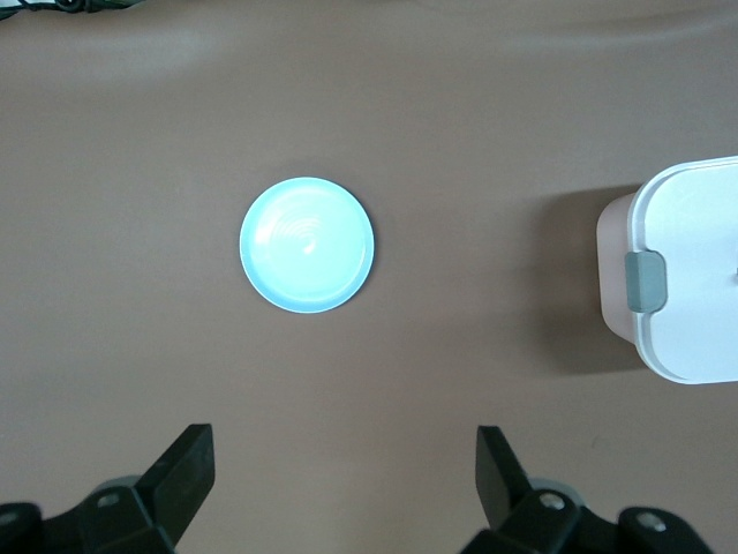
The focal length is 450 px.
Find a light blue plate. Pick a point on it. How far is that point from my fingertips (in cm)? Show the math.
Where the fingertips would meet: pixel (344, 451), depth ≈ 16.4 cm
Light blue plate: pixel (306, 231), depth ≈ 62.1 cm
Ahead = object depth - fingertip depth = 62.1 - 16.4 = 45.7 cm
Right of the fingertips ≈ -8.2 cm
Down from the fingertips ≈ -13.2 cm
Total distance = √(ahead² + right² + down²) = √(45.7² + (-8.2)² + (-13.2)²) = 48.3 cm
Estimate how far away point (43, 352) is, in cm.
65.4
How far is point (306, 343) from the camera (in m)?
0.641
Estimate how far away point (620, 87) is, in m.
0.600
